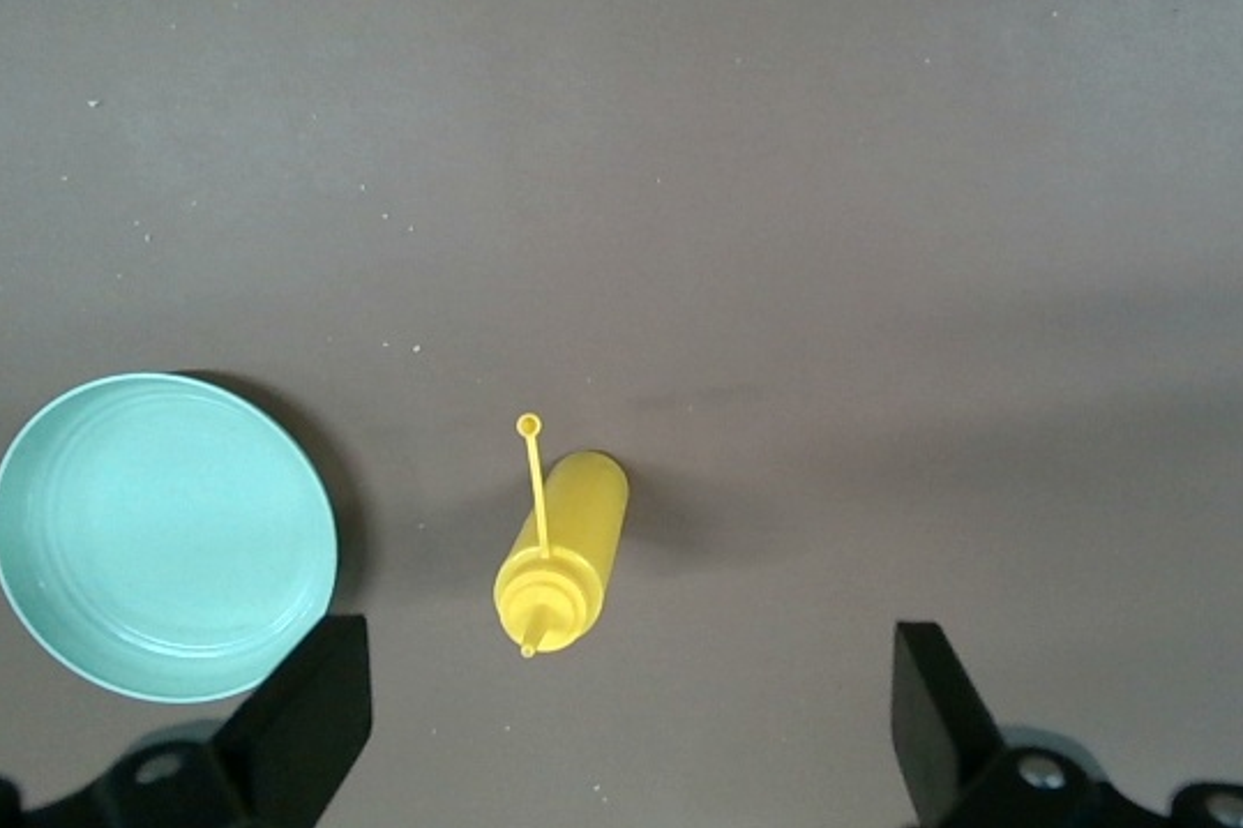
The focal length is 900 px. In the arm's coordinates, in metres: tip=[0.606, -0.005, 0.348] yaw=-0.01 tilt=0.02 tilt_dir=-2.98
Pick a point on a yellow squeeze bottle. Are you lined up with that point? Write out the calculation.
Yellow squeeze bottle: at (552, 577)
Spot straight below the gripper: (688, 346)
Gap right in the picture ≈ -0.054 m
Gap up in the picture ≈ -0.075 m
Picture right, in the arm's axes = (cos(yaw), sin(yaw)) = (cos(-0.01), sin(-0.01)) = (1.000, -0.010)
Picture up, in the arm's axes = (-sin(yaw), cos(yaw)) = (0.010, 1.000)
Move = gap right * picture right + gap up * picture up = -0.054 * (1.000, -0.010) + (-0.075) * (0.010, 1.000) = (-0.055, -0.074) m
Goal = tip + move = (0.606, -0.005) + (-0.055, -0.074) = (0.551, -0.079) m
Distance to move = sqrt((-0.055)^2 + (-0.074)^2) = 0.092 m
Lined up (within 0.02 m)? 0.092 >= 0.02, so no
